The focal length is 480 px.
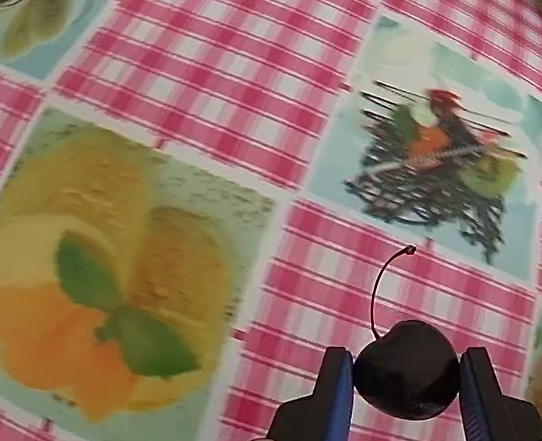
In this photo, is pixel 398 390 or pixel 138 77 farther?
pixel 138 77

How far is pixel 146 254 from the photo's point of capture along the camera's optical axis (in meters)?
0.18

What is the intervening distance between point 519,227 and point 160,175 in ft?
0.56

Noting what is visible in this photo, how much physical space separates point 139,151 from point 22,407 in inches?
4.42

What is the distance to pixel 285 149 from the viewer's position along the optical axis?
0.21 metres

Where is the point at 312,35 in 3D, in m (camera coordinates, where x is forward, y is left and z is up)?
(0.231, -0.017, 0.094)

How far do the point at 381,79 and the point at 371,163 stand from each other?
0.161 feet

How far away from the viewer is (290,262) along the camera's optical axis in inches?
7.53

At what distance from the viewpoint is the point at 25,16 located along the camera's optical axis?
209 millimetres

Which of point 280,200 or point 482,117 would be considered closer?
point 280,200

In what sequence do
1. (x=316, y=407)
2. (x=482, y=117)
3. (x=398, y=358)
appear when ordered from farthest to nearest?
(x=482, y=117) > (x=398, y=358) > (x=316, y=407)

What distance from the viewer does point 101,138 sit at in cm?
19.5

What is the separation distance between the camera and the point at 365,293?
0.629ft

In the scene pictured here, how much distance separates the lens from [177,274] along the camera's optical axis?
183mm

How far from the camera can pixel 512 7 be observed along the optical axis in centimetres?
27.7

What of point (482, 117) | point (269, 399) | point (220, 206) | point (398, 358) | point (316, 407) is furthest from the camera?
point (482, 117)

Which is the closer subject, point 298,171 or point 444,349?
point 444,349

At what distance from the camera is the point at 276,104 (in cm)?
21.4

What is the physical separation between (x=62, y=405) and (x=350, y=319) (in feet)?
0.39

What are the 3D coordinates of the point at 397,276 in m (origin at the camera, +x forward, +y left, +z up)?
(0.196, -0.053, -0.024)

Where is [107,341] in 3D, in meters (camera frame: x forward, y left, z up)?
(0.170, 0.063, -0.044)

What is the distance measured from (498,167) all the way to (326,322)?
123mm

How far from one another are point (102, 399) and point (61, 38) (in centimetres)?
16.3
